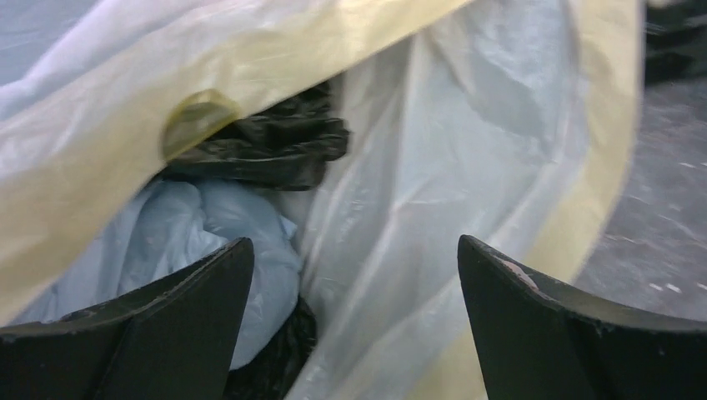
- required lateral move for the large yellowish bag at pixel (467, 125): Right.
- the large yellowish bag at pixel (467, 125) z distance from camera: 210mm.
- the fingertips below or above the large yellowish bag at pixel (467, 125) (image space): Below.
